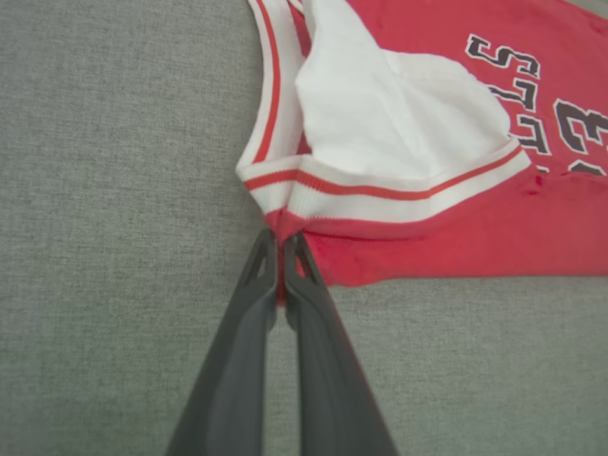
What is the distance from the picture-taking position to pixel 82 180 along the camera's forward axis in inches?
4.47

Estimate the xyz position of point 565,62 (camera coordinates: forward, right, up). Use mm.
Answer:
(247, 202, 128)

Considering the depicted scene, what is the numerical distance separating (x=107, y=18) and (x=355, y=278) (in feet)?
0.553

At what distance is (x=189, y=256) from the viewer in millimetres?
123

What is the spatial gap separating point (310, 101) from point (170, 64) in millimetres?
72

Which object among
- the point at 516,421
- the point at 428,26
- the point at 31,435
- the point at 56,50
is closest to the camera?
the point at 31,435

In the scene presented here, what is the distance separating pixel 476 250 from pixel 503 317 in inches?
1.56

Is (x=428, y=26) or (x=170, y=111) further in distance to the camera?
(x=428, y=26)

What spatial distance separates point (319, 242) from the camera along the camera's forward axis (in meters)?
0.134

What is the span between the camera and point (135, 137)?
124 mm

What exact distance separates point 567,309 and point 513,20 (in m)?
0.209

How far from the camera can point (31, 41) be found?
0.116m

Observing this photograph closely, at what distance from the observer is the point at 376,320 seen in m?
0.149

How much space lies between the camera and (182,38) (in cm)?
14.0

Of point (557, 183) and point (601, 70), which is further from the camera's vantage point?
point (601, 70)

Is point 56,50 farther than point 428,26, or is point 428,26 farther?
point 428,26

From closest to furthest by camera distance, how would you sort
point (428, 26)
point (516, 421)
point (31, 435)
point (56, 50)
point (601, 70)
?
1. point (31, 435)
2. point (56, 50)
3. point (516, 421)
4. point (428, 26)
5. point (601, 70)

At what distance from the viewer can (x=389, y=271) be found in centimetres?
15.0

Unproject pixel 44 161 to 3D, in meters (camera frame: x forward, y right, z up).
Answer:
(0.110, -0.103, 0.026)

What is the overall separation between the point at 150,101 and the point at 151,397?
12.3 centimetres

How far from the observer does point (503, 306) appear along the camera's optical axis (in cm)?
17.6

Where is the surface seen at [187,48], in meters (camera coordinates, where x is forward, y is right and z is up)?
(0.140, -0.056, 0.087)

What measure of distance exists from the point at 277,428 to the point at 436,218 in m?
0.117
